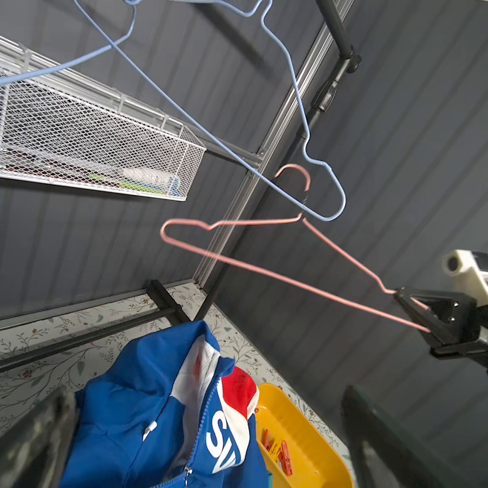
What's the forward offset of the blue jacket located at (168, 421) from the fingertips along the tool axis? about 130 millimeters
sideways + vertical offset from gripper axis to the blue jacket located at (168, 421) 41 millimeters left and 220 millimeters down
